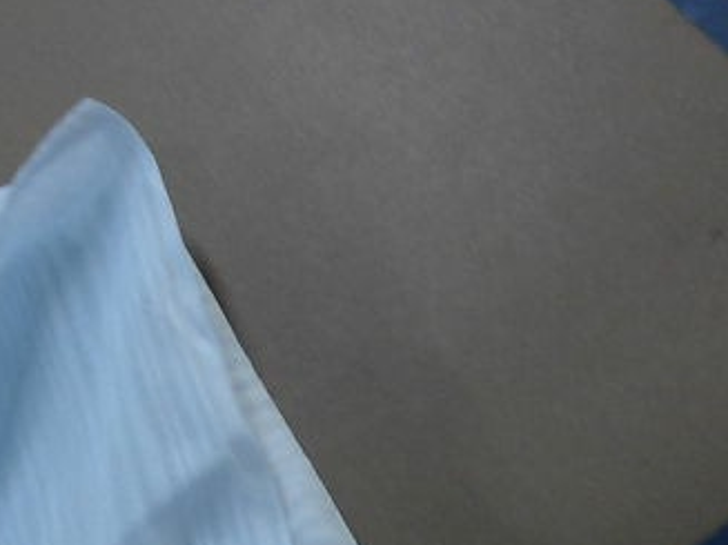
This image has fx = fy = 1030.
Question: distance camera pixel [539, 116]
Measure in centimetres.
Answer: 23.9 centimeters

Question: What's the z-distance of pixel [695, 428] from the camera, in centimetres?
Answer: 20.9 centimeters

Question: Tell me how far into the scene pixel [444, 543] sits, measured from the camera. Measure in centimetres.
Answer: 21.2 centimeters

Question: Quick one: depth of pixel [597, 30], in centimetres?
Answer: 24.2 centimeters

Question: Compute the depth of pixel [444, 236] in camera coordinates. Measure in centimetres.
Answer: 23.4 centimeters

